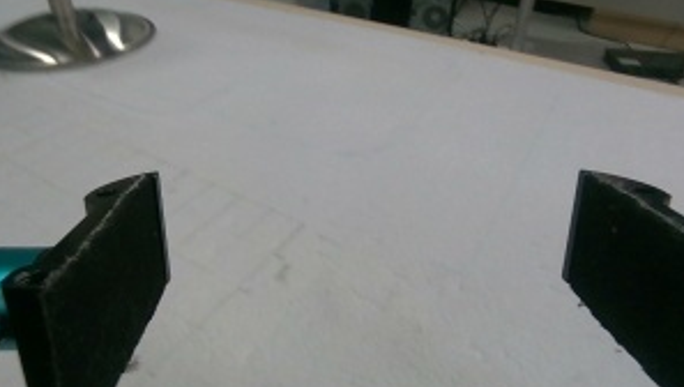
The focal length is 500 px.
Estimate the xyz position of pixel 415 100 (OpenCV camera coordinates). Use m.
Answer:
(0.050, -0.064, 0.345)

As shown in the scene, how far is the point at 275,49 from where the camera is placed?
41.5 cm

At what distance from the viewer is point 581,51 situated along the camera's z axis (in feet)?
7.079

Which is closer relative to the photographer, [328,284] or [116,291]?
[116,291]

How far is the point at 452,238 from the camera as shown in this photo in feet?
0.764

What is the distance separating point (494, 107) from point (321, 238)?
0.573 ft

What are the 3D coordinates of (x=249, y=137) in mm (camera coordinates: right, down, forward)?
(-56, -34, 299)

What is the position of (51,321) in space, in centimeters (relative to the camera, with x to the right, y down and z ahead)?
(-3.7, 1.6, 6.1)

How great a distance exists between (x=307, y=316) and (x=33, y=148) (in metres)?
0.204

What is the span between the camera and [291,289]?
0.672 ft

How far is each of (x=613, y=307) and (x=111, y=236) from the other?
8.5cm

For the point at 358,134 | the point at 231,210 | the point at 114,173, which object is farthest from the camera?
the point at 358,134

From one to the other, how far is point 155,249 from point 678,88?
0.401 metres

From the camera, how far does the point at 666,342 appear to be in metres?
0.078

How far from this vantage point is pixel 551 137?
31.0 cm

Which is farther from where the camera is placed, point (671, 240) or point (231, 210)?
point (231, 210)

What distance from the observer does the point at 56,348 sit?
0.062 m

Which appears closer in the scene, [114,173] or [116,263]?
[116,263]

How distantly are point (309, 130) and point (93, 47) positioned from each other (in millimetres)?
221

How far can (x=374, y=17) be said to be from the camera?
174.0 cm

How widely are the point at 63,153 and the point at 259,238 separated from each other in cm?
14.0

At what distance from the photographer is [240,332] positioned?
0.613ft

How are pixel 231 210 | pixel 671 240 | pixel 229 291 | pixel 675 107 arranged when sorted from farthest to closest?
pixel 675 107 → pixel 231 210 → pixel 229 291 → pixel 671 240
